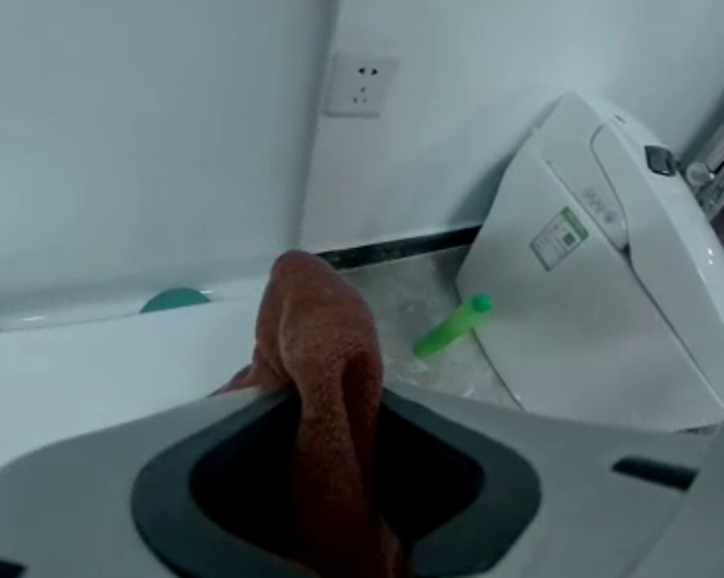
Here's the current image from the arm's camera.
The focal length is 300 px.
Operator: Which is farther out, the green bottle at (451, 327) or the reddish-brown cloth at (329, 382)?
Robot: The green bottle, I'd say.
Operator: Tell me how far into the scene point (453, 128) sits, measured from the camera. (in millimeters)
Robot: 438 millimeters, roughly.
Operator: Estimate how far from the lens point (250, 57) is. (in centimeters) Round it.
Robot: About 8 centimeters.
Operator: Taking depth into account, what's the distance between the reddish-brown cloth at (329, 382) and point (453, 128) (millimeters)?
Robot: My estimate is 479 millimeters.
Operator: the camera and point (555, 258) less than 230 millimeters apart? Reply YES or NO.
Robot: NO
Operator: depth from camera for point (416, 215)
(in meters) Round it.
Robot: Looks like 0.63 meters.
